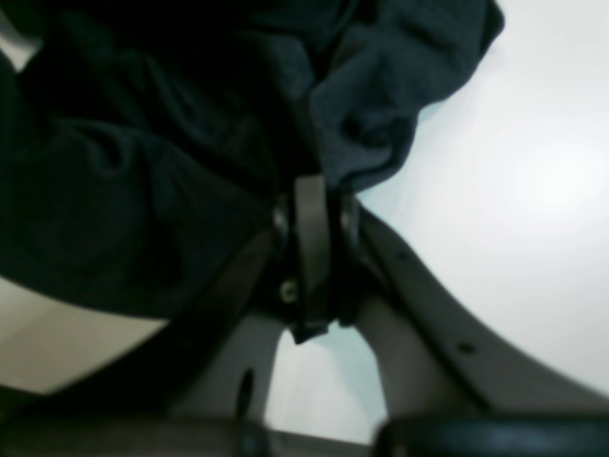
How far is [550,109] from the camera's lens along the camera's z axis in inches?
6.26

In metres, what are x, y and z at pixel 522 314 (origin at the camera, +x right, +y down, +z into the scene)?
(0.106, 0.042, 0.162)

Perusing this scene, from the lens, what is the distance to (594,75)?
158 mm

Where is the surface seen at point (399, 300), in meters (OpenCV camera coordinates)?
(0.019, 0.014, 0.068)

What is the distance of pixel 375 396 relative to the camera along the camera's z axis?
0.16 m

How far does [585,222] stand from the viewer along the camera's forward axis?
0.16 m

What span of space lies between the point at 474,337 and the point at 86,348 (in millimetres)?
169

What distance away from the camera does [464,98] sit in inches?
6.30

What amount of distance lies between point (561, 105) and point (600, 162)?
34 millimetres

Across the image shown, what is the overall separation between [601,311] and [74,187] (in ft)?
0.80

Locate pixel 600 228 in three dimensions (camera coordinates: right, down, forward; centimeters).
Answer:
(14.5, 0.0, 16.0)

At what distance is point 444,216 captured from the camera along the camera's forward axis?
0.16 m

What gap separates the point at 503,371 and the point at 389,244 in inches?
1.58

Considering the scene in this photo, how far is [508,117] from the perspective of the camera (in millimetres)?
160

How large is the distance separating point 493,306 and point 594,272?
0.05 m

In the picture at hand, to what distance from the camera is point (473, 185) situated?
0.16 metres

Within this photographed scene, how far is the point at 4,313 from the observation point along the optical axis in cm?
16.4

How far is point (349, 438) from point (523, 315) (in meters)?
0.10
